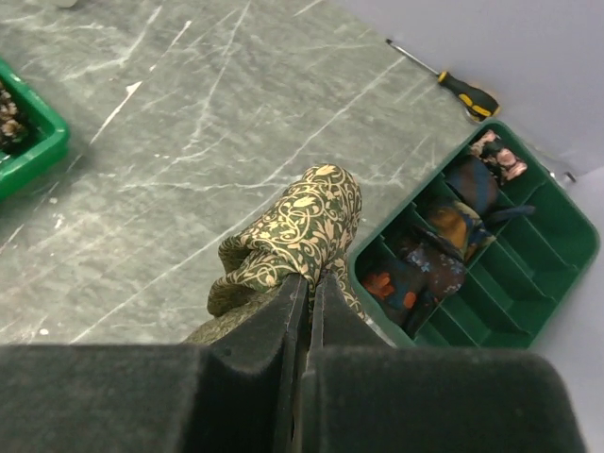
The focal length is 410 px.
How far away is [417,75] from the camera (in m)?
0.616

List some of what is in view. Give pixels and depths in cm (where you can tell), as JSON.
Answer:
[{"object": "screwdriver", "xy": [461, 90], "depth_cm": 60.9}, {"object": "dark green compartment tray", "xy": [536, 255], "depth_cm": 55.1}, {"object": "tie", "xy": [300, 226]}]

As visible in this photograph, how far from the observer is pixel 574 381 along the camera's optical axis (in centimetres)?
45.6

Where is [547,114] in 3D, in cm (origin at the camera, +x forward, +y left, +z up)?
(57.9, -36.5, 16.6)

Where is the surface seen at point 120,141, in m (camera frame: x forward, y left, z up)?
(0.503, 0.216, 0.102)

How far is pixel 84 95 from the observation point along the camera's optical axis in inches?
19.87

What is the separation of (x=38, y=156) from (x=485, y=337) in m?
0.577

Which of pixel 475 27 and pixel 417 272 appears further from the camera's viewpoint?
pixel 475 27

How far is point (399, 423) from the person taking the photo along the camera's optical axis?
29 mm

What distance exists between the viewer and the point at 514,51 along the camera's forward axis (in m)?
0.524

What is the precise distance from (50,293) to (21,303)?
0.093 feet

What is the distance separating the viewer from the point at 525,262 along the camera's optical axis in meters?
0.568

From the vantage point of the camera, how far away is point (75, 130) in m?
0.495

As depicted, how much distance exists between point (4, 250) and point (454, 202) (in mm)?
519

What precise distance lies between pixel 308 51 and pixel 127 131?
26.8 centimetres

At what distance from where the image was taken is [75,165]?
0.487 metres

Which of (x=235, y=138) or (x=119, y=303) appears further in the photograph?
(x=235, y=138)
